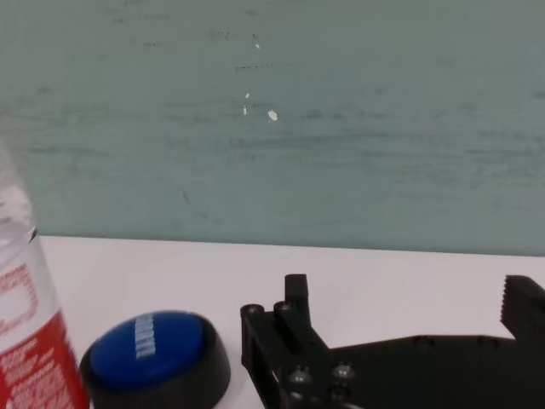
- distance from camera to pixel (3,187)? (in cm) Reply in plain English.
- Pixel (3,187) sits about 20.6cm away.
- I want to know how far pixel (3,187) is from pixel (159,14). (in cm) Reply in plain English.
- Around 29.5cm.
- farther from camera: pixel (51,242) or pixel (466,109)? Reply in plain English.
- Pixel (51,242) is the farther one.
- Pixel (300,240) or pixel (10,303): which one is nearer the camera? Reply in plain English.
- Looks like pixel (10,303).
- Compute the depth of pixel (466,344) in camera coordinates. (in cm) Reply in plain English.
- It's about 12.2cm away.
- What's the straight distance from pixel (10,303) over to pixel (300,240)? (in cm) Reply in plain English.
- The distance is about 30.9cm.
- What's the z-distance of pixel (159,14) from the camera? (in cm) Reply in plain English.
- The camera is 45.2cm from pixel (159,14).
